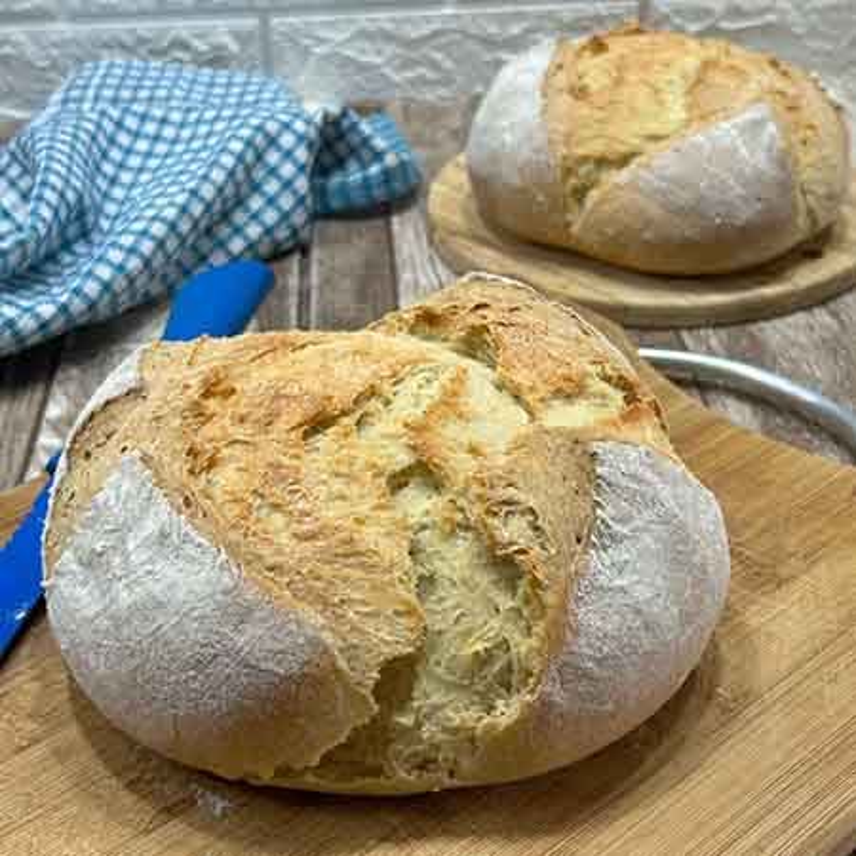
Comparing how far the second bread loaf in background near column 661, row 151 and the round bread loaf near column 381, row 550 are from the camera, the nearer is the round bread loaf.
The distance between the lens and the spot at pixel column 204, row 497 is 0.64 m.
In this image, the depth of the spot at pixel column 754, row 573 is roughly 0.73 m.
